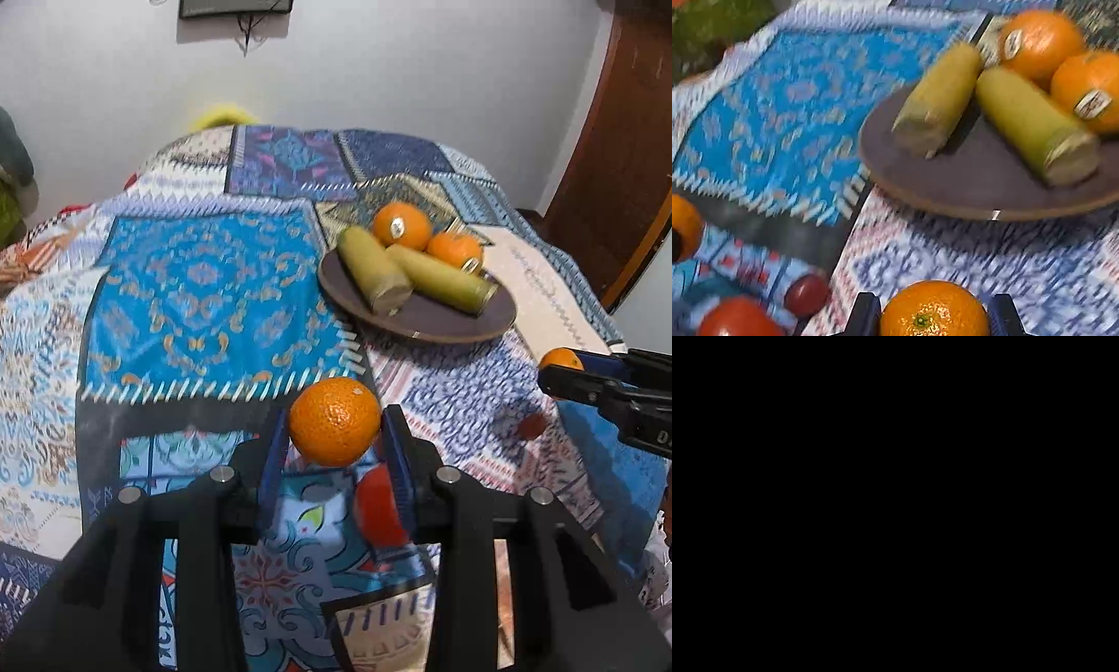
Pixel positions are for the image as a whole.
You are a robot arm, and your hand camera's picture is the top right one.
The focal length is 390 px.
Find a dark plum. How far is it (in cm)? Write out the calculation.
Position in the image: (808, 292)
Opposite edges: (793, 283), (823, 307)
Size in the image = sqrt((823 - 793)^2 + (307 - 283)^2) = 38 px
Actual size: about 2.0 cm
Distance from the camera = focal length * actual size / size in the image = 390 * 2.0 / 38 = 20.5 cm
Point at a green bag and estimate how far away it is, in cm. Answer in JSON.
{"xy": [703, 16], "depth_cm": 111.0}
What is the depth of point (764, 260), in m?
0.233
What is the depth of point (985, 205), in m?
0.191
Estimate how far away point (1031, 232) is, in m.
0.198
